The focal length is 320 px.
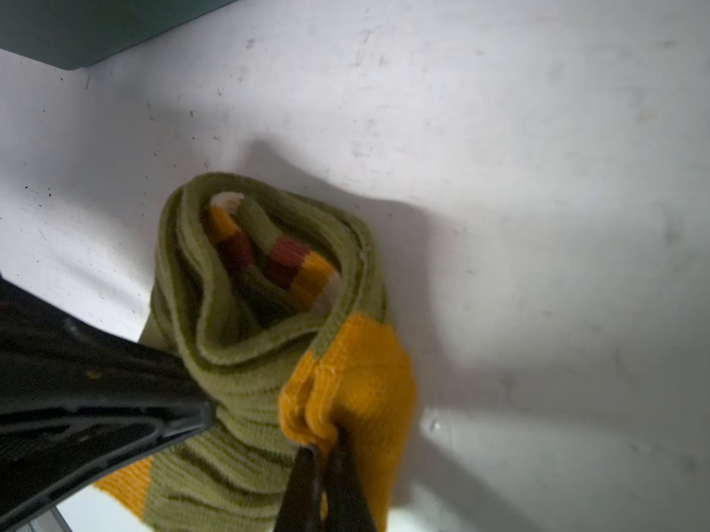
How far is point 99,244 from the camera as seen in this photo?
0.17m

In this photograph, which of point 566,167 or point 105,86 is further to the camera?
point 105,86

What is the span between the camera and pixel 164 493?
97mm

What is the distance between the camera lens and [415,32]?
0.09 meters

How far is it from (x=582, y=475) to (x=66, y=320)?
13.2cm

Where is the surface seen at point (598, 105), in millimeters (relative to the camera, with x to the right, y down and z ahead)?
(52, -32, 74)

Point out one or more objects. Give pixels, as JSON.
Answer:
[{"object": "socks", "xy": [264, 328]}]

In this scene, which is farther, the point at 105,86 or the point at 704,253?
the point at 105,86

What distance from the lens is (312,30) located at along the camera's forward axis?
0.334ft

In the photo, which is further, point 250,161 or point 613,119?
point 250,161

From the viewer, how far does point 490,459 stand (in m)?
0.09

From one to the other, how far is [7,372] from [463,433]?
11.1 centimetres

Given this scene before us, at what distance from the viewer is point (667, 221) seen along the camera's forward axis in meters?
0.07

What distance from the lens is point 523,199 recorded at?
8.0cm

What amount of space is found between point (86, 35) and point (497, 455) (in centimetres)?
22.1

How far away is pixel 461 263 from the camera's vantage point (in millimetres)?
87

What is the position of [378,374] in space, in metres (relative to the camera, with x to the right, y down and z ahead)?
(0.005, 0.024, 0.078)

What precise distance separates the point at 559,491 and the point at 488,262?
0.05 metres
